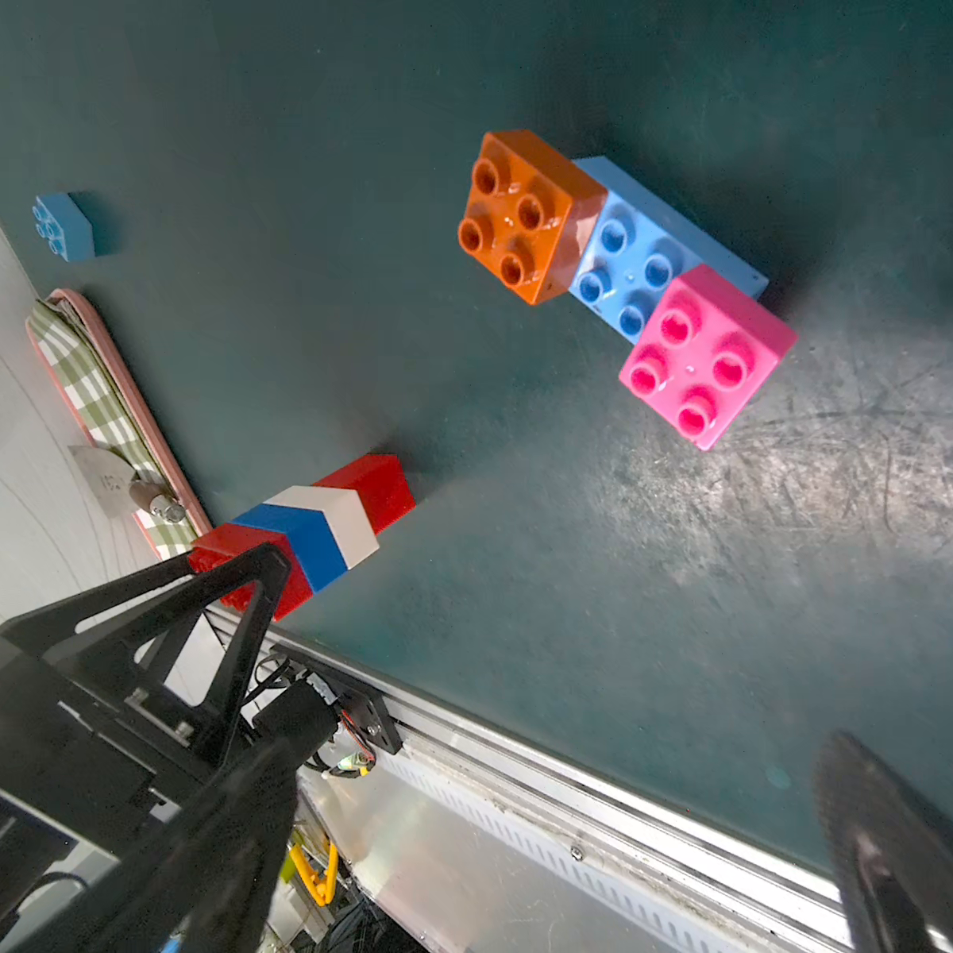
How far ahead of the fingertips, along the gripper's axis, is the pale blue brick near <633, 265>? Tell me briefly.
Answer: Still 4.1 in.
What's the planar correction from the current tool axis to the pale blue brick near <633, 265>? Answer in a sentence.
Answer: The sideways and vertical offset from the gripper's axis to the pale blue brick near <633, 265> is 1.1 in to the right and 2.7 in up.
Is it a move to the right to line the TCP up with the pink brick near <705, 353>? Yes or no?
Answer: Yes.
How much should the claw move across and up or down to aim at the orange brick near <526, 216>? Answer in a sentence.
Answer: Jog 0.2 in to the left and 3.2 in up.
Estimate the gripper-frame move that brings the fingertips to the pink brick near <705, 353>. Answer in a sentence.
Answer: Measured from the fingertips in the end effector's frame, the pink brick near <705, 353> lies 1.6 in to the right, 2.1 in up and 2.8 in forward.
